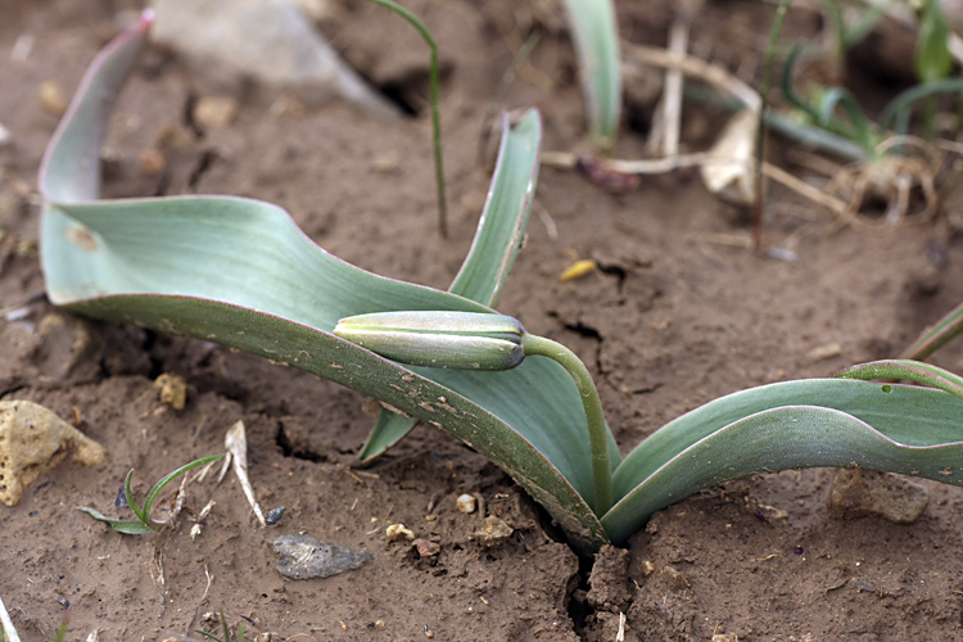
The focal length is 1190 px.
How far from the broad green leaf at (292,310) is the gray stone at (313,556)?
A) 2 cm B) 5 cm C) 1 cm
B
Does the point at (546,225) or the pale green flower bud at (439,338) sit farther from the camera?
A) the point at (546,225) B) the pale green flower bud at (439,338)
A
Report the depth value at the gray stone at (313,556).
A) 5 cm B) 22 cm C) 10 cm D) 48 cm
B
